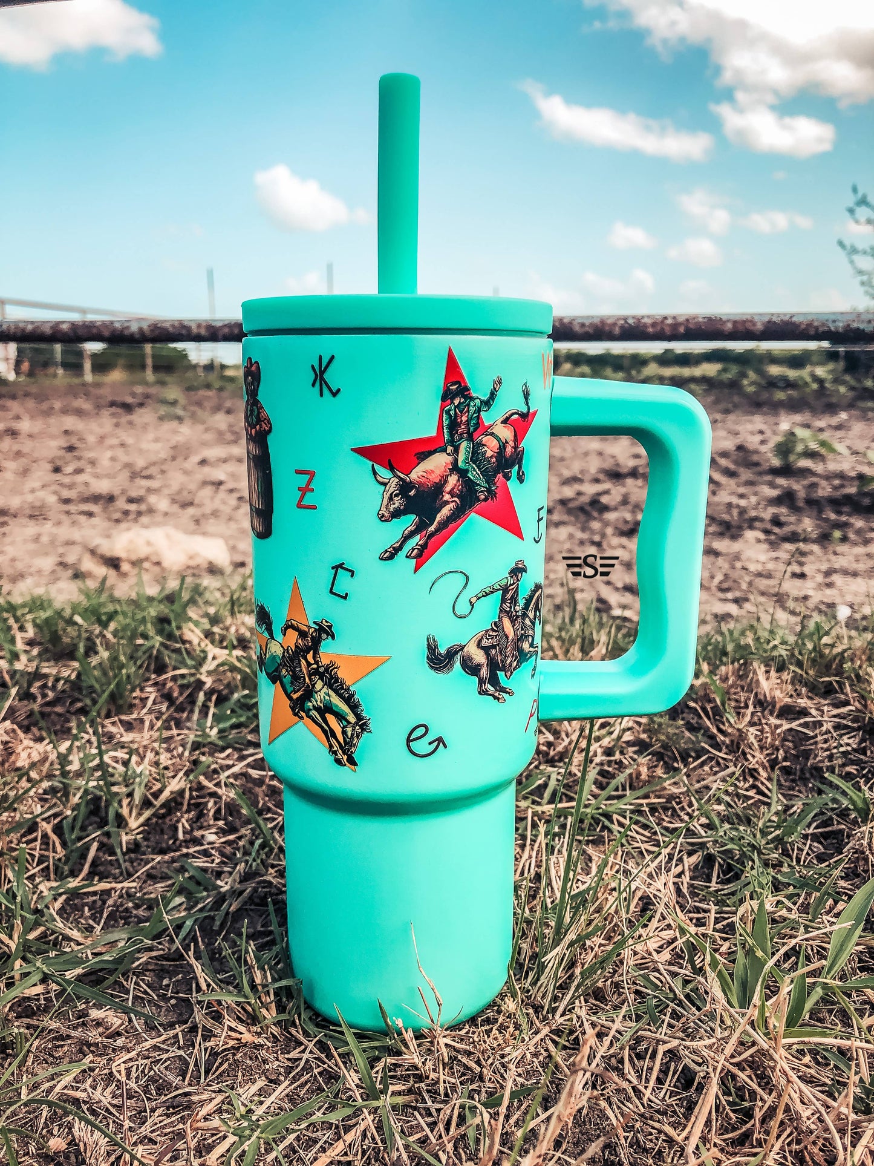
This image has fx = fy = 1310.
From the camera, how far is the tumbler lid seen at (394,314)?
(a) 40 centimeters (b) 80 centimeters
(a)
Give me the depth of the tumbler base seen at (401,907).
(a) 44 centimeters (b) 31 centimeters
(a)
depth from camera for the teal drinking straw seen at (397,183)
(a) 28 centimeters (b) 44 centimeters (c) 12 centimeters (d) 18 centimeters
(b)
